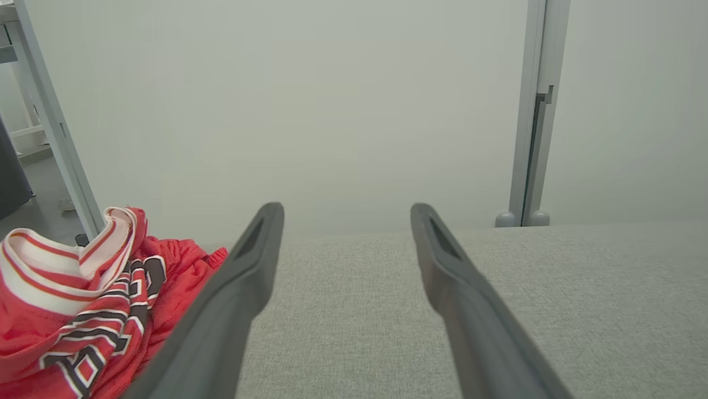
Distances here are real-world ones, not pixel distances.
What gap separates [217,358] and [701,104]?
34.84 inches

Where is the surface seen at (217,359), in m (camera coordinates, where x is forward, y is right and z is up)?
(0.063, -0.026, -0.030)

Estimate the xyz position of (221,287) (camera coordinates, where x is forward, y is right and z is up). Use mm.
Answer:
(74, -30, -20)

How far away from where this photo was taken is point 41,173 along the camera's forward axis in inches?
81.97

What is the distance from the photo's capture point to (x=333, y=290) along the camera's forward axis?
13.54 inches

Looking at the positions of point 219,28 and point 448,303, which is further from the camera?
point 219,28

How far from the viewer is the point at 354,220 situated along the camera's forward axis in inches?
29.99

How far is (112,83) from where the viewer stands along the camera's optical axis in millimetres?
688

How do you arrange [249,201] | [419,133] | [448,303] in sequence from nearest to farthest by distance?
[448,303] → [419,133] → [249,201]

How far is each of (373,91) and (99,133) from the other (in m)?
0.630

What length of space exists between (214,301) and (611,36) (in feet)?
2.485

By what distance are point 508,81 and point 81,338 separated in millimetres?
693

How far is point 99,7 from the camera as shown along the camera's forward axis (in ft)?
2.048

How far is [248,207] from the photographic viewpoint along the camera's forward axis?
30.51 inches

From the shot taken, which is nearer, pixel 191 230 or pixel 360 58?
pixel 360 58

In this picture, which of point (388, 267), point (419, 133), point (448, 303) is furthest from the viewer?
point (419, 133)

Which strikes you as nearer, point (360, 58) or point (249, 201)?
point (360, 58)

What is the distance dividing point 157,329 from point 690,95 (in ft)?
2.972

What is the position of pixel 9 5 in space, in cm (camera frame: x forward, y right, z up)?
(65.1, -73.3, 41.2)

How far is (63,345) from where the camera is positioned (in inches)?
8.76

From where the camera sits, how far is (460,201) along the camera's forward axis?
0.716 m

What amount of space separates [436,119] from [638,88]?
0.376 m

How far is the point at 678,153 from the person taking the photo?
62.6 centimetres
